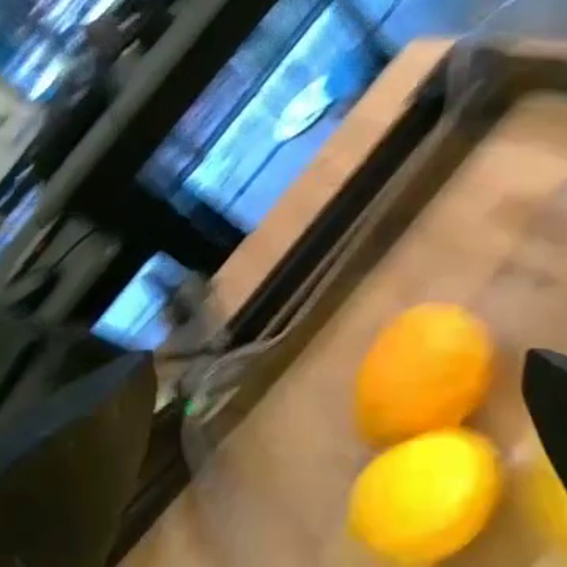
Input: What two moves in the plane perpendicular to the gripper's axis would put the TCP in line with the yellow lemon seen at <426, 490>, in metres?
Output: right by 0.038, down by 0.089
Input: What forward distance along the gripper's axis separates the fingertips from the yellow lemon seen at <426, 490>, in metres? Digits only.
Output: 0.061
